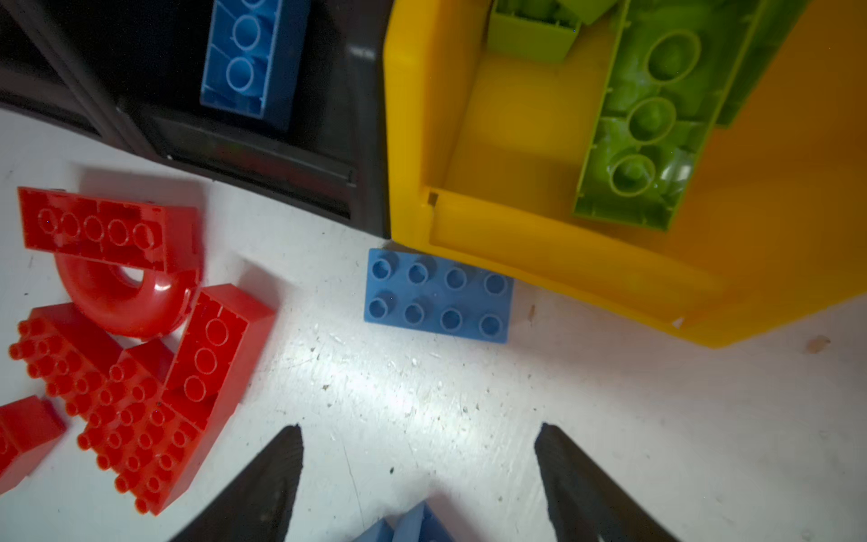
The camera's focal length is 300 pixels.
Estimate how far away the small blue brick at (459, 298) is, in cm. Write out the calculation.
Physical span ~ 6.3 cm
Edge pixels: (366, 284), (511, 306)
Span in the image = sqrt((511 - 366)**2 + (306 - 284)**2) = 147 px
Distance from the camera = focal length * physical span / span in the image = 300 * 6.3 / 147 = 12.9 cm
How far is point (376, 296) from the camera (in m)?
0.13
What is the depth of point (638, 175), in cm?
10.5
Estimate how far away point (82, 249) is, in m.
0.16
